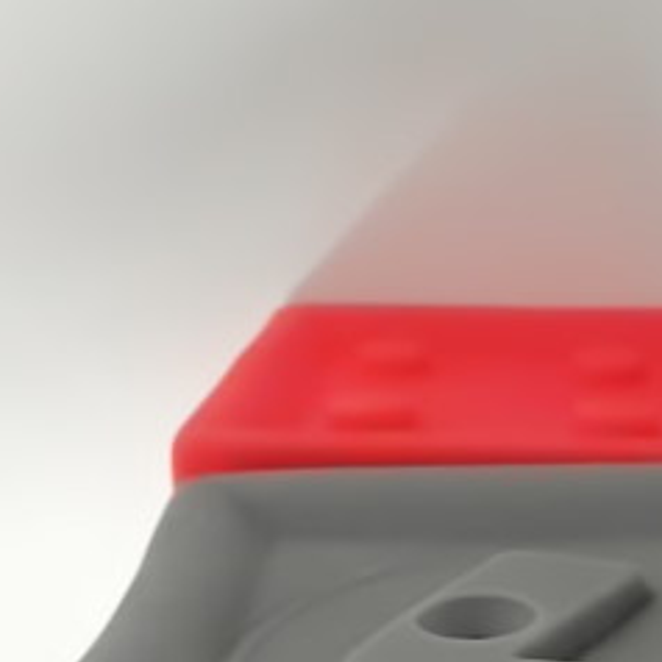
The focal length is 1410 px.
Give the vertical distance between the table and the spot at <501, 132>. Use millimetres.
0 millimeters.
